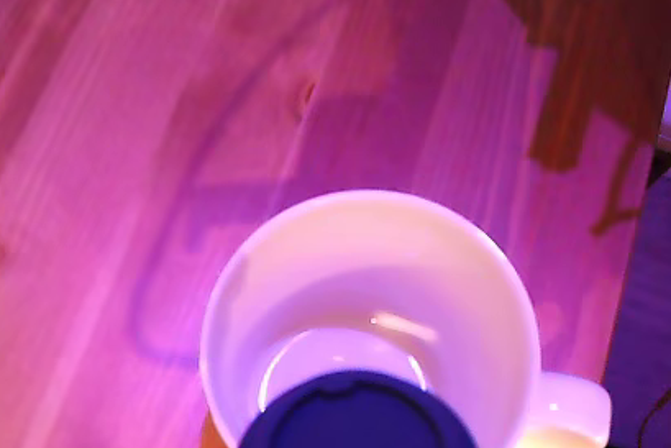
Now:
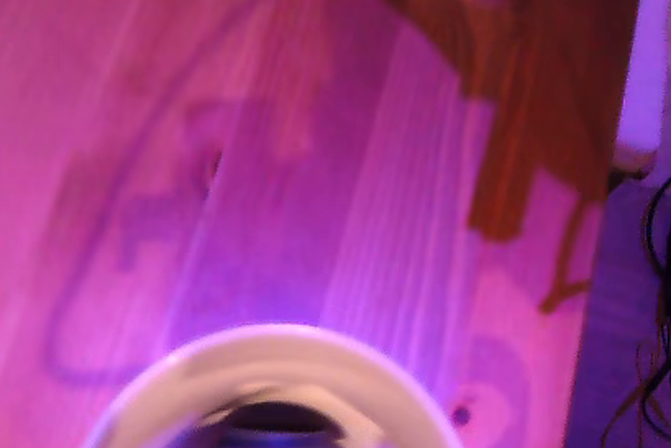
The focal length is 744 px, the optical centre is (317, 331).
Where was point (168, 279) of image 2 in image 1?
[265, 189]
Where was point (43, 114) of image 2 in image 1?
[162, 45]
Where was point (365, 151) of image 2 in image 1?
[440, 89]
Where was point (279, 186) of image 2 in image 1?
[364, 115]
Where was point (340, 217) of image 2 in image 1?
[416, 144]
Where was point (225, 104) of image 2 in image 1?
[318, 42]
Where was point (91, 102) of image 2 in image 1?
[203, 37]
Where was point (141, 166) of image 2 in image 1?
[245, 93]
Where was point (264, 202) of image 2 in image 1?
[350, 128]
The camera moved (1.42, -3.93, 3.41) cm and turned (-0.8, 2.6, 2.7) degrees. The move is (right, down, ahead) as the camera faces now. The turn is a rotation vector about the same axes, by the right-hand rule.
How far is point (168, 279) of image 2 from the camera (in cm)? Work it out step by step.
Same point in image 1: (265, 189)
Lens distortion: small
With the camera's turn undone = (265, 189) rotated by (0.8, -2.6, -2.7) degrees = (224, 181)
Disparity in y = 181 - 279 = -98 px
Pixels from centre = 181 - 331 = -150 px
Depth = (focal length · move down - pixels from centre · move ahead) / disparity = (744 · (-3.93) - (-150) · 3.41) / (-98) = (-2923.92 - (-511.5)) / (-98) = -2412.42 / (-98) = 24.6 cm
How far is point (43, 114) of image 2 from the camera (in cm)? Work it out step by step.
Same point in image 1: (162, 45)
Lens distortion: small
With the camera's turn undone = (162, 45) rotated by (0.8, -2.6, -2.7) degrees = (112, 38)
Disparity in y = 38 - 114 = -76 px
Pixels from centre = 38 - 331 = -293 px
Depth = (focal length · move down - pixels from centre · move ahead) / disparity = (744 · (-3.93) - (-293) · 3.41) / (-76) = (-2923.92 - (-999.13)) / (-76) = -1924.79 / (-76) = 25.3 cm
